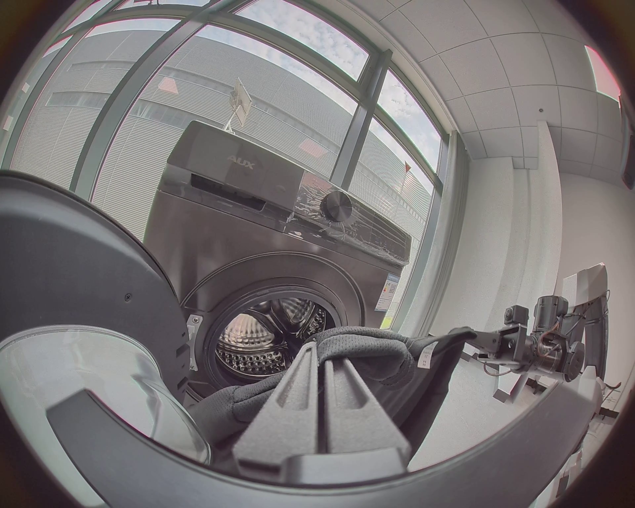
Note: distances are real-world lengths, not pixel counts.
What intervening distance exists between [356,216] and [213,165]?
27.6cm

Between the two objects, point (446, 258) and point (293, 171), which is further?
point (446, 258)

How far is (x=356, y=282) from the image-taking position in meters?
0.387

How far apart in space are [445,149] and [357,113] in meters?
1.600

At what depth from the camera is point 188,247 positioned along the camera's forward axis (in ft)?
0.728

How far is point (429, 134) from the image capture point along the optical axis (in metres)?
1.632

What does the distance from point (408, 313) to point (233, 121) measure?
7.465ft

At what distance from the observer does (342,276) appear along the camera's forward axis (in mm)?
367

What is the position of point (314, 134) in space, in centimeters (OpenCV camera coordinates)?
(-2.1, -82.2, 103.7)

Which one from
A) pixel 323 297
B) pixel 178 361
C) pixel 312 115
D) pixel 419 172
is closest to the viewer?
pixel 178 361

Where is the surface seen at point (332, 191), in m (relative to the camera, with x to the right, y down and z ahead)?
(0.029, -0.116, 0.311)

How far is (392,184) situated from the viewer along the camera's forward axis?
4.741 ft

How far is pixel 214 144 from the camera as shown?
0.206m

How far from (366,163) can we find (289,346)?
1.354m

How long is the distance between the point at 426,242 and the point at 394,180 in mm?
890

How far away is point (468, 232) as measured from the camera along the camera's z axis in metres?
1.863

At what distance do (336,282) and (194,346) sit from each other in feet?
1.012

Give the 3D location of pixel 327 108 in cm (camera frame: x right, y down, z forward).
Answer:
(7.9, -107.9, 103.8)

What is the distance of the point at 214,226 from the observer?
0.769 ft

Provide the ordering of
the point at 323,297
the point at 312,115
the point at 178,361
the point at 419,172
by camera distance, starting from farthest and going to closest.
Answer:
the point at 419,172 > the point at 312,115 > the point at 323,297 > the point at 178,361

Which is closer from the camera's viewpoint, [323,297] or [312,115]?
[323,297]

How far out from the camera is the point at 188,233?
8.56 inches

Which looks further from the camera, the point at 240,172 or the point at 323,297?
the point at 323,297
